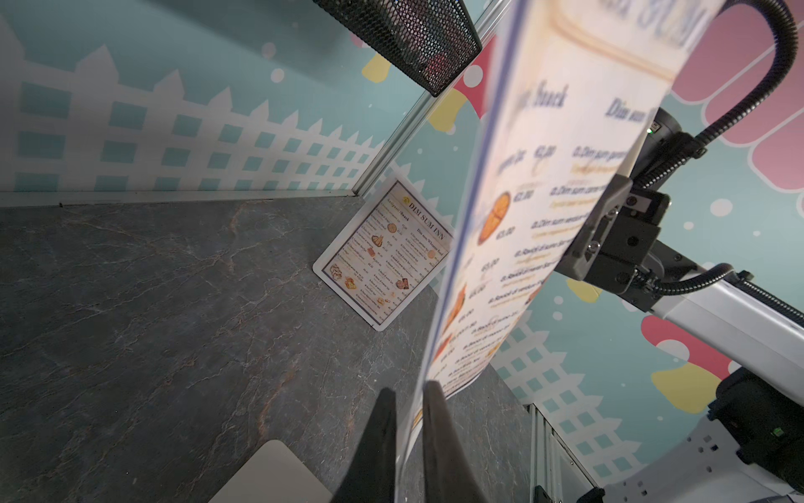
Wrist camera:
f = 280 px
The left/right gap between the gripper fingers and the menu at pixel (386, 257) measures 32 mm to the left.
The forward distance from the fingertips along the gripper's pointing direction to the menu at pixel (386, 257) is 358 mm.
The white fence at pixel (93, 86) lies ahead of the gripper tips, along the gripper axis, by 255 mm.
Measured against the claw, the white fence at pixel (93, 86) lies left.
